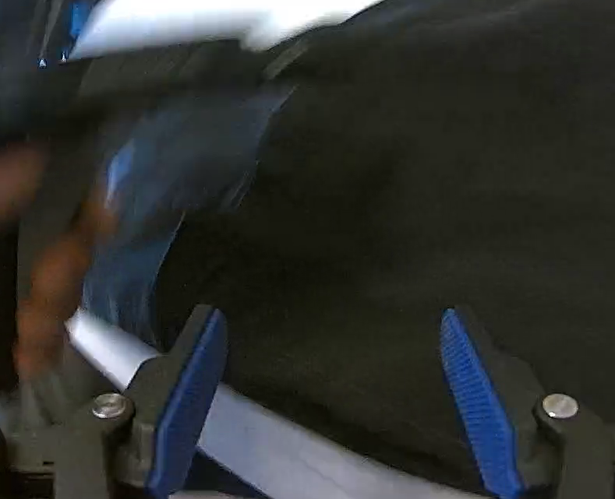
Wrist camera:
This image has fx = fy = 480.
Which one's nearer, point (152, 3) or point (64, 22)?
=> Point (152, 3)
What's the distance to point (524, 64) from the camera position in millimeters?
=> 169mm
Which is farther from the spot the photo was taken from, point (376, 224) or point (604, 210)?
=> Point (376, 224)
